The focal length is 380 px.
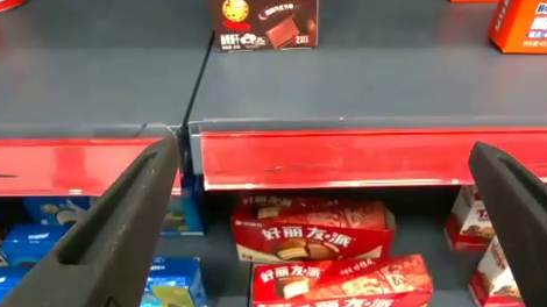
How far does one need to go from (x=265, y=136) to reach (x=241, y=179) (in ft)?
0.12

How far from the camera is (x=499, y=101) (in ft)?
0.85

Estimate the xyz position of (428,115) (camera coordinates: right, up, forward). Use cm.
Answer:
(10.6, 2.6, 25.1)

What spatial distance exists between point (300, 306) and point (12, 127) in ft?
1.18

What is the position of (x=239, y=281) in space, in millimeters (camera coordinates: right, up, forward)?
(-52, -201, 594)

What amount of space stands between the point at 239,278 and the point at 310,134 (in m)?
0.41

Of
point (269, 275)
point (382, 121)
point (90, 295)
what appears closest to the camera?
point (90, 295)

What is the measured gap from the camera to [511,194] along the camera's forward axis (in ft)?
0.31

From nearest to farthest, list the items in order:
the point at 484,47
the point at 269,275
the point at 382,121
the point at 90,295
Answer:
1. the point at 90,295
2. the point at 382,121
3. the point at 484,47
4. the point at 269,275

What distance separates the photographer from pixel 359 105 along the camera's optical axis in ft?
0.88

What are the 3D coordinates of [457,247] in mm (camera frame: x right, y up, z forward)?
(309, -156, 608)

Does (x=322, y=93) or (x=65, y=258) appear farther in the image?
(x=322, y=93)

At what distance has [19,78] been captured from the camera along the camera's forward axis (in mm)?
333

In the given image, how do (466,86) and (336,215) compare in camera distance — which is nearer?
(466,86)

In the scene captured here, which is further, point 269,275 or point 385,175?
point 269,275

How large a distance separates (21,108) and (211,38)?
16.7cm

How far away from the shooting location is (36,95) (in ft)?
1.01

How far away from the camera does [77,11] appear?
0.44 m

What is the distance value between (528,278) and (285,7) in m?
0.28

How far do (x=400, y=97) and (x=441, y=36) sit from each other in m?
0.12

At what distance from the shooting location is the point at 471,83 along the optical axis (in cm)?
28.1

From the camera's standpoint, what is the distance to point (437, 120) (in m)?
0.25

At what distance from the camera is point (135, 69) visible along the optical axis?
0.33 meters
